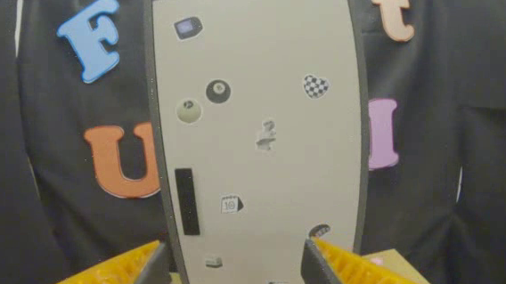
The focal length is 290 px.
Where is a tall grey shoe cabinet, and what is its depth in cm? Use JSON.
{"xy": [260, 156], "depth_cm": 51.9}
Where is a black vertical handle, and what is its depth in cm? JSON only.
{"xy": [186, 202], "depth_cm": 53.7}
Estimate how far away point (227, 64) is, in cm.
49.0
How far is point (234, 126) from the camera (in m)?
0.51
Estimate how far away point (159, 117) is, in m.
0.51
